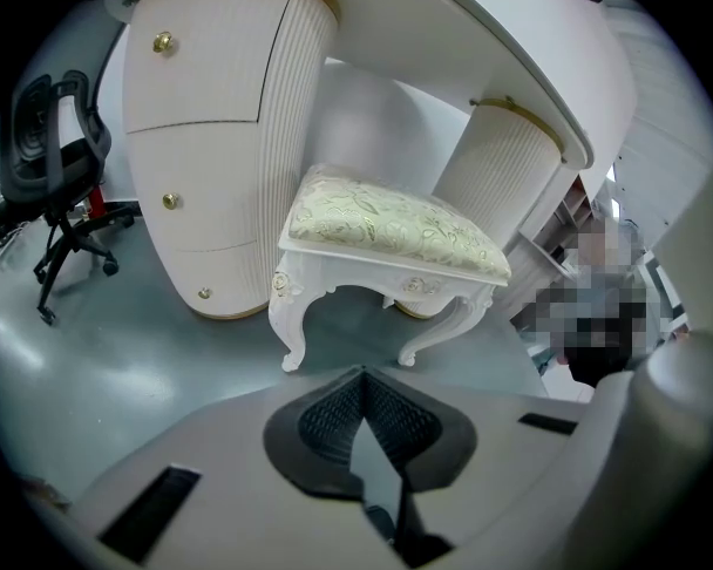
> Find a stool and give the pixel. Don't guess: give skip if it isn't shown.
387,225
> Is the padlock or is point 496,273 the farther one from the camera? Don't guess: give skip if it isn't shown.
skip
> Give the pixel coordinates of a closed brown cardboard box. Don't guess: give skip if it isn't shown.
skip
